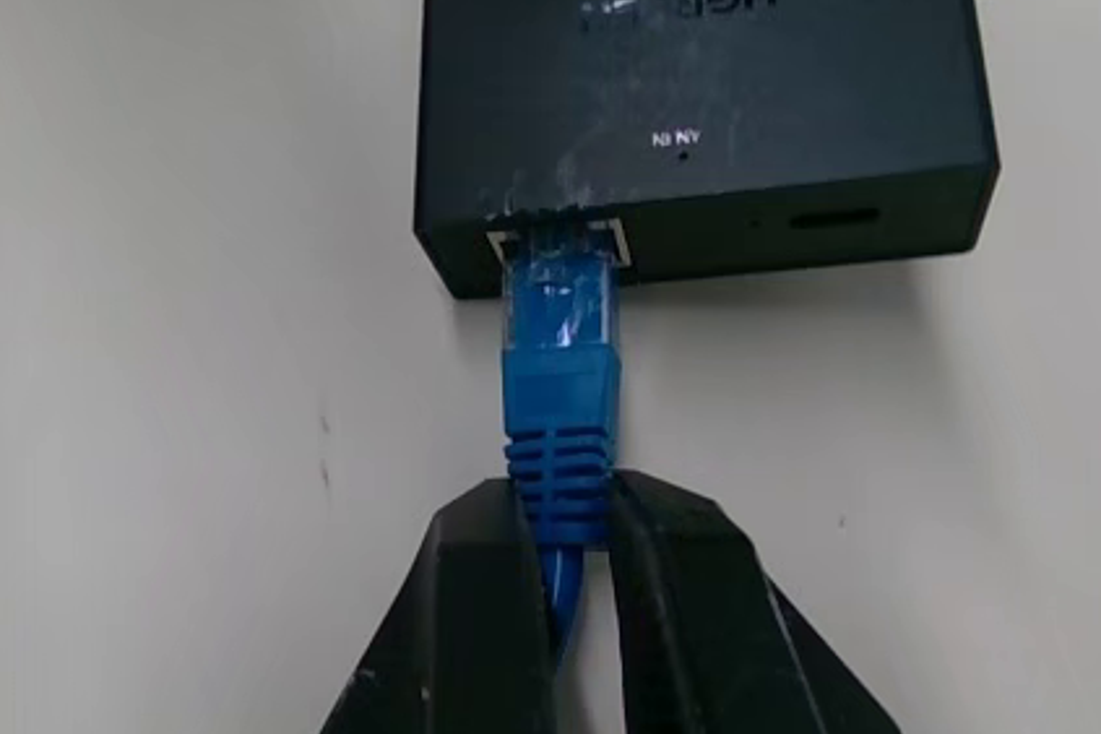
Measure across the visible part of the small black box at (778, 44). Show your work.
Physical size ≈ 5.2 cm
Edges: (419, 96), (978, 16)
Size in pixels = √((978 − 419)² + (96 − 16)²) = 565 px
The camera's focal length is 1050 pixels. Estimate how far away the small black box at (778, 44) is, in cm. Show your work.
Depth = focal length × physical size / size in pixels = 1050 × 5.2 / 565 = 9.7 cm
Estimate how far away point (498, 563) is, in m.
0.08
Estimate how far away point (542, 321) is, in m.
0.10
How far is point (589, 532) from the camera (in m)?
0.10
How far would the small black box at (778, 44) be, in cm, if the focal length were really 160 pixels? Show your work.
Depth = focal length × physical size / size in pixels = 160 × 5.2 / 565 = 1.5 cm
